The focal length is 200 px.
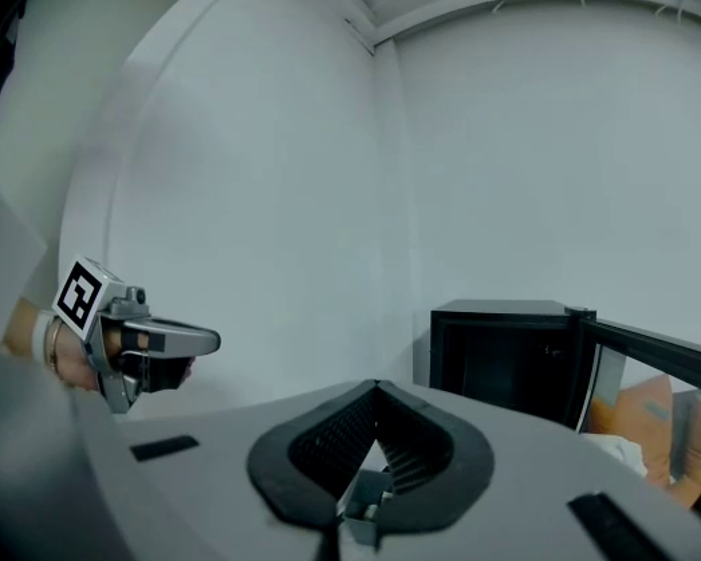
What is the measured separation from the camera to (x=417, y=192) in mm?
841

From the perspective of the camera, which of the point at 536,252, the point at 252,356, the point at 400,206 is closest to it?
the point at 252,356

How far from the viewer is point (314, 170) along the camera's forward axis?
24.99 inches

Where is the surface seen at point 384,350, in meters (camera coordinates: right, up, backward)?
(0.150, -0.324, -0.893)

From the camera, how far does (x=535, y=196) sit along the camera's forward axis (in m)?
0.541

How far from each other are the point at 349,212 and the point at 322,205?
137 millimetres

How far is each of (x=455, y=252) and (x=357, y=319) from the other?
0.481 m

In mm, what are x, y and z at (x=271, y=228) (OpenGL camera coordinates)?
(-211, 138, -524)

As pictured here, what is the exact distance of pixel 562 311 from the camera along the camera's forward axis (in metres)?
0.320

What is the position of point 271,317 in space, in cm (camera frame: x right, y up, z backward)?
(-20.7, -9.6, -51.5)

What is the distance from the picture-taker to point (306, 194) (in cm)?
61.3

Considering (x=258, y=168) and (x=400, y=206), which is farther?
(x=400, y=206)

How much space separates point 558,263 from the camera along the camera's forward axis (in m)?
0.500

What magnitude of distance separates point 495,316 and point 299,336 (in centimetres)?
52.4

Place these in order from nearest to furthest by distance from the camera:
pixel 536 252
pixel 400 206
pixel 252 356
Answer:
pixel 252 356 → pixel 536 252 → pixel 400 206

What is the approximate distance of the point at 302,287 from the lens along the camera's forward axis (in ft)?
1.956

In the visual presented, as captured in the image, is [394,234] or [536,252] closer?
[536,252]

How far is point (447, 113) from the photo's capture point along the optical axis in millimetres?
737

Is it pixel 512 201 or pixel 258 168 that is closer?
pixel 258 168

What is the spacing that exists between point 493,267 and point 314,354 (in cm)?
72.1

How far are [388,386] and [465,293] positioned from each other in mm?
767

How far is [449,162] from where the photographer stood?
2.449ft

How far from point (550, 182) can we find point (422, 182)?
0.533 meters
